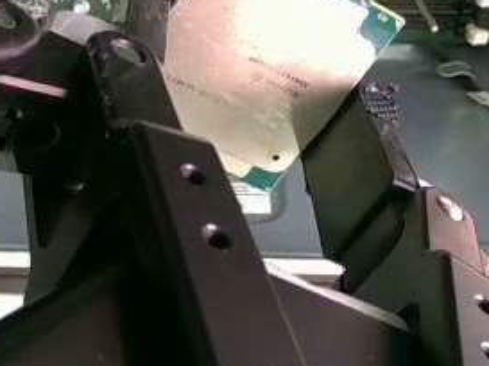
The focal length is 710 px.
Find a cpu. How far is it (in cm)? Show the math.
Position in the image: (265, 63)
Edge pixels: (168, 11), (338, 108)
Apparent size = sqrt((338 - 168)^2 + (108 - 11)^2) = 196 px
Real size ≈ 4.2 cm
Distance from the camera = focal length * real size / apparent size = 710 * 4.2 / 196 = 15.2 cm
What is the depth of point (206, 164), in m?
0.092
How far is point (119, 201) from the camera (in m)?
0.089
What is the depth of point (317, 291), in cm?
9.1
